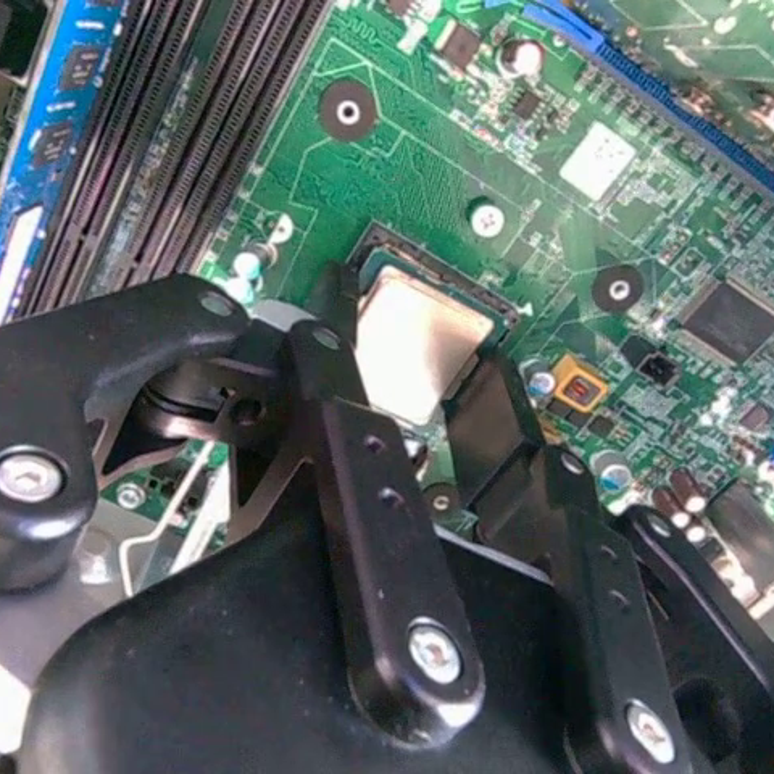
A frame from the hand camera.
Any idea how wide the plain white sticker is? [mm]
11 mm
Looking at this photo, what's the depth of the plain white sticker? [mm]
138 mm
